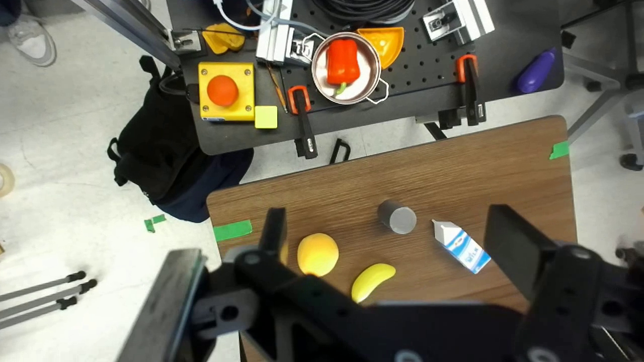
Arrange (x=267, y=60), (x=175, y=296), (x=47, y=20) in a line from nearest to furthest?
(x=175, y=296), (x=267, y=60), (x=47, y=20)

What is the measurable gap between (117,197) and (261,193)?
91.5cm

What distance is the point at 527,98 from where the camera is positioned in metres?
1.404

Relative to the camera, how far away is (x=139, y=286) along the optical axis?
1.329 metres

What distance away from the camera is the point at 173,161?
97.4cm

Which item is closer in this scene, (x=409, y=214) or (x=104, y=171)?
(x=409, y=214)

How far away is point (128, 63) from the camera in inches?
48.20

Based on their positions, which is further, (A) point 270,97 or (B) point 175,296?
(A) point 270,97

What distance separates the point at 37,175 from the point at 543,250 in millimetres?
1524

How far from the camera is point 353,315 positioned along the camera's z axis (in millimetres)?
83

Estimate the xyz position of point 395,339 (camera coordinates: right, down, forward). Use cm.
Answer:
(1.4, 3.1, 7.4)

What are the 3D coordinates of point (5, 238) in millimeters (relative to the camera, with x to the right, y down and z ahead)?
(-1079, 191, 1255)

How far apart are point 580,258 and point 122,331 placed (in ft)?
5.129

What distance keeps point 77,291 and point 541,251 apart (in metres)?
1.492

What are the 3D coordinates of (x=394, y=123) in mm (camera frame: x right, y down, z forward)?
(262, -218, 1371)

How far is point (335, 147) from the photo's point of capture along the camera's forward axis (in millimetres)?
1348

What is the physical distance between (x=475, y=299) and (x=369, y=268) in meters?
0.213

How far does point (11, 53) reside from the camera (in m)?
1.186

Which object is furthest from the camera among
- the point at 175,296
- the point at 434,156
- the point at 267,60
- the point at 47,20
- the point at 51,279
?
the point at 51,279

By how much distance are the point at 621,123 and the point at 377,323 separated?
6.156ft

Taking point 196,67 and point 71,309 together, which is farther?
point 71,309

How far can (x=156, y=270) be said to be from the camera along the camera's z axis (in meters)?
1.328

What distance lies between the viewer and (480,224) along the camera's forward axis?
2.143ft
